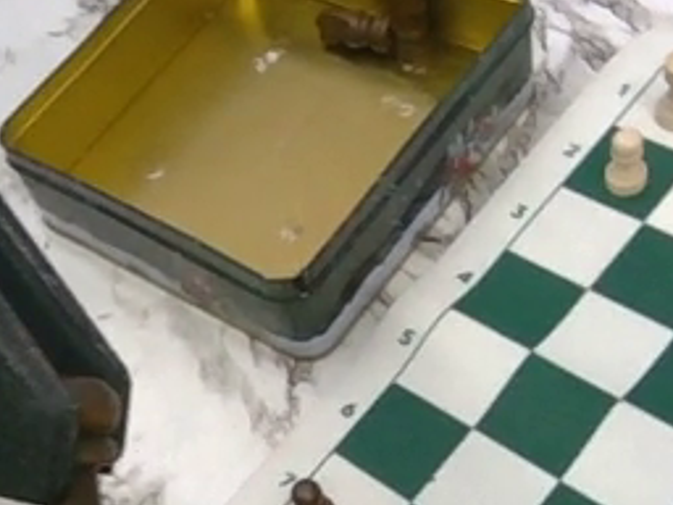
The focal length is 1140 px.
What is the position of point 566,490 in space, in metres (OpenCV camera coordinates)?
(0.080, 0.084, 0.409)

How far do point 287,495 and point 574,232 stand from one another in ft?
0.51

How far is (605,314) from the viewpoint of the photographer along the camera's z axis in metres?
0.45

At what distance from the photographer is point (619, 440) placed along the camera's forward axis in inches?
16.41

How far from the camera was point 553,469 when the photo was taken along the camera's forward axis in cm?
41.4

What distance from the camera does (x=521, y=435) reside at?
0.42 meters

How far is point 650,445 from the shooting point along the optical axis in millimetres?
413

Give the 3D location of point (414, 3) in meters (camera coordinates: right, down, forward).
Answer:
(0.032, -0.107, 0.526)

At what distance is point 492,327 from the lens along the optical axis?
452 millimetres

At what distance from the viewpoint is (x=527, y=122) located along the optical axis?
514 millimetres

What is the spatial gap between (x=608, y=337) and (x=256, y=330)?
5.26 inches

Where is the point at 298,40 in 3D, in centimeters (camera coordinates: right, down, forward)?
(-2.0, -10.0, 56.8)

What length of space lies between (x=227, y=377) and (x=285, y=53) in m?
0.18

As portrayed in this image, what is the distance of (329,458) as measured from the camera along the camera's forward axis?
0.43 meters

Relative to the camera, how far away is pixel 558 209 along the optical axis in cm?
48.3

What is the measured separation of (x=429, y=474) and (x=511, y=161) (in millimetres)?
148
